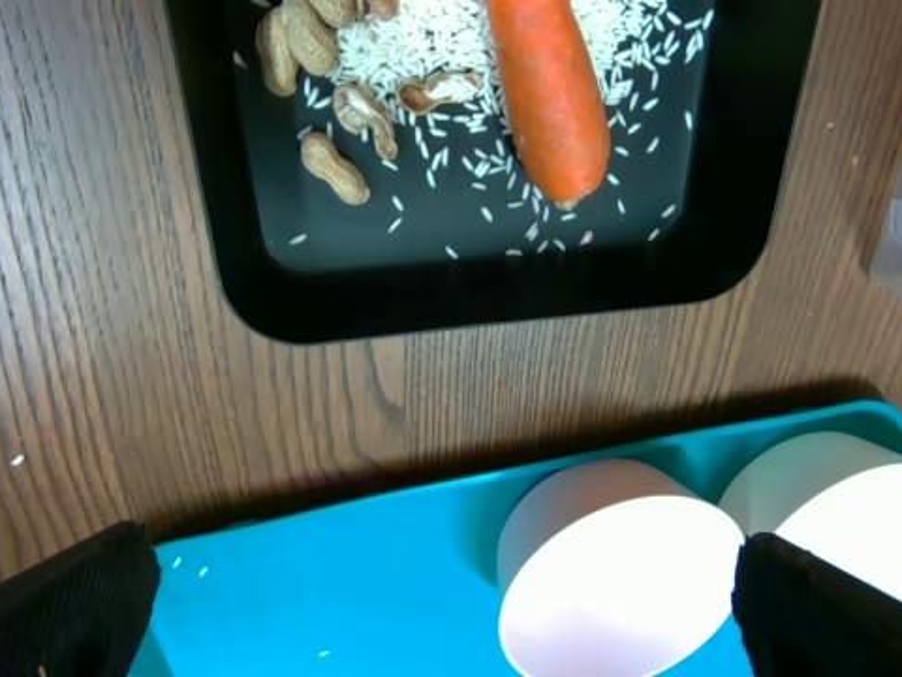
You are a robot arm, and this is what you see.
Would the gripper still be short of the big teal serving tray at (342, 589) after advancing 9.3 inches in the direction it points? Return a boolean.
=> False
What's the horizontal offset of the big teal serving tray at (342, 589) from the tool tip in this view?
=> Left by 2.0 inches
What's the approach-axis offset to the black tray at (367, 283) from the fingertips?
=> 5.7 inches
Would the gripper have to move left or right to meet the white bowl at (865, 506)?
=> Right
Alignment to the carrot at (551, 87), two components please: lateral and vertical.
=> Right by 1.3 inches, up by 2.4 inches
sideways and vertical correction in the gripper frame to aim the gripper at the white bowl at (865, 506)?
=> Right by 7.7 inches, down by 4.8 inches
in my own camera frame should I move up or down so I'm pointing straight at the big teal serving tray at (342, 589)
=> Down
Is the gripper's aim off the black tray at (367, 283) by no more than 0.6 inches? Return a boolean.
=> False
